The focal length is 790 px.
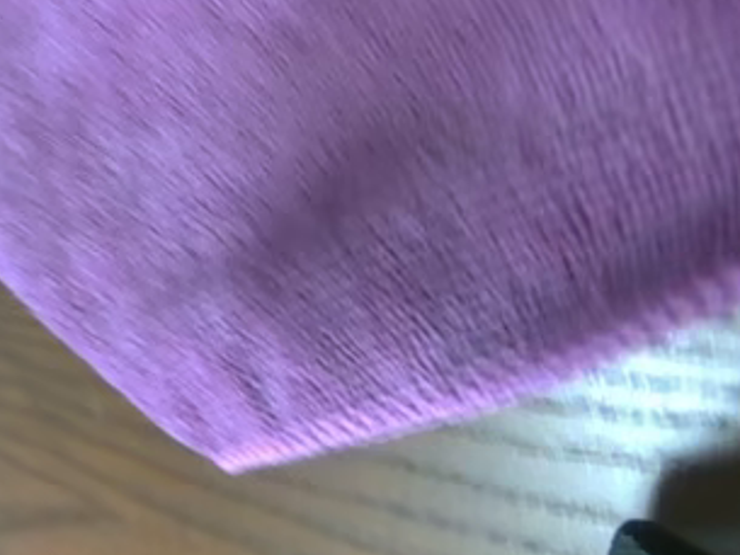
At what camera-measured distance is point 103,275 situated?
135 millimetres

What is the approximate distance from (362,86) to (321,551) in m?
0.086

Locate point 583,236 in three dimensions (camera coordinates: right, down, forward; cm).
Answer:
(2.2, -0.4, 8.6)

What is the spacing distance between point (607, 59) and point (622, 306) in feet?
0.084

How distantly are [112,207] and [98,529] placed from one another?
104 millimetres

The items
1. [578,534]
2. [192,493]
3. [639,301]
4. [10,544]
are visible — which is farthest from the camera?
[10,544]

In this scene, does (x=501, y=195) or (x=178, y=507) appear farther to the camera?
(x=178, y=507)

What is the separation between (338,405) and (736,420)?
0.157 ft

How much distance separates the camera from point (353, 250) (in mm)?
104

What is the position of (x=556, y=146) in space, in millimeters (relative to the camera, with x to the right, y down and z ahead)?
(19, -13, 85)

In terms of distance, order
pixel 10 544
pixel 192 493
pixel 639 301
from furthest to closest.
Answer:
pixel 10 544 > pixel 192 493 > pixel 639 301

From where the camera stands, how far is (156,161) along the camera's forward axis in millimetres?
121

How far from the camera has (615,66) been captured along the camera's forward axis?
3.11 inches

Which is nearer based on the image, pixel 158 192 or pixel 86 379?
pixel 158 192

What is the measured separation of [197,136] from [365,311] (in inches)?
1.43

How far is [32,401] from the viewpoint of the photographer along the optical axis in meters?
0.191

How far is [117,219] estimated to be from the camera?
13.1 cm

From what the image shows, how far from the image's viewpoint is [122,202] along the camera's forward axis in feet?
0.423

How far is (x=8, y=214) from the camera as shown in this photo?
14.7cm

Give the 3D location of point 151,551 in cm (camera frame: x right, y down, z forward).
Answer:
(-5.2, 6.6, 18.2)

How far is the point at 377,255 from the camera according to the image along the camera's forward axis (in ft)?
0.334

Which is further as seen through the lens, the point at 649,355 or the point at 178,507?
the point at 178,507
